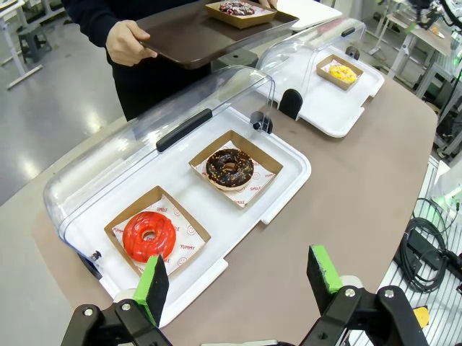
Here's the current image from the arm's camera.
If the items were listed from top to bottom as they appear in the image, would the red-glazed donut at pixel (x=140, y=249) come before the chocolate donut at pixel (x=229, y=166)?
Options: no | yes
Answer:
no
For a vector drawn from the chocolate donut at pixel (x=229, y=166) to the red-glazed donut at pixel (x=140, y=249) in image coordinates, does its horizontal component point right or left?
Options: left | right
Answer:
left
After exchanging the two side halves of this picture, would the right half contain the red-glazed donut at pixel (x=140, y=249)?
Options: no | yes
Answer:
yes
